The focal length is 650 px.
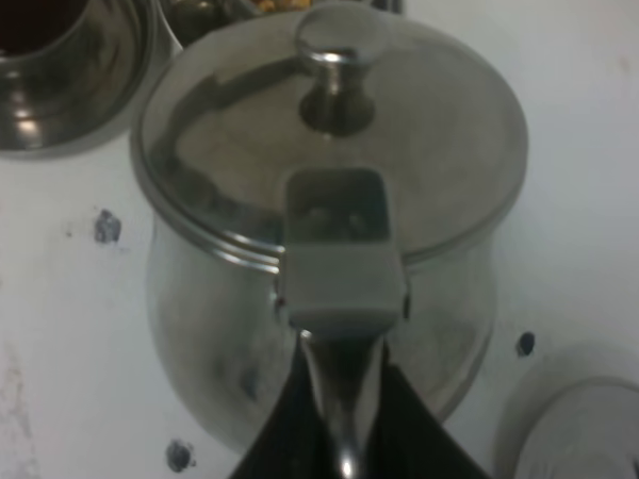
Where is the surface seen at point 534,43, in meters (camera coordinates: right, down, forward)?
(0.094, -0.086, 0.287)

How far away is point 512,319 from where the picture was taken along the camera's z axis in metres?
0.269

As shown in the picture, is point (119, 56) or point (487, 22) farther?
point (487, 22)

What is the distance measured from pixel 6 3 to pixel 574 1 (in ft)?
0.772

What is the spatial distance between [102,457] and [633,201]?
0.266m

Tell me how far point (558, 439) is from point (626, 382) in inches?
7.36

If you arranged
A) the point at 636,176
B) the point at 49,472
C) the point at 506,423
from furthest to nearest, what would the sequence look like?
the point at 636,176, the point at 506,423, the point at 49,472

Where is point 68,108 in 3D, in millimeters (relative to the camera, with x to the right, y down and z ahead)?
(-85, -44, 220)

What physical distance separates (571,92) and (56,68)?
0.212 meters

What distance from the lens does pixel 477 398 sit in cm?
26.1

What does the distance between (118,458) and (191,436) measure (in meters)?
0.134

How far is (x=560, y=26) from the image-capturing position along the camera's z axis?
292mm

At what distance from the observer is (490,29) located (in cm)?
28.2

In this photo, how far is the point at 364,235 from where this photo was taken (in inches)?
3.81

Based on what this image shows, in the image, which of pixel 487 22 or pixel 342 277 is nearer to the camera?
pixel 342 277

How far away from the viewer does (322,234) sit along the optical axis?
9.7cm

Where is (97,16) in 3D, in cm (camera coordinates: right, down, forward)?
(-7.6, -7.6, 22.3)

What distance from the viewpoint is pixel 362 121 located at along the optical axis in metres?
0.133

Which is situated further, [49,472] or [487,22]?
[487,22]

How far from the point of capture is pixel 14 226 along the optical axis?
0.726 ft

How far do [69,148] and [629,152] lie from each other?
23.7 centimetres

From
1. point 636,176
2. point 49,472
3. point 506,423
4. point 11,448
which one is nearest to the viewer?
point 49,472

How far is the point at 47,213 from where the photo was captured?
0.737 ft
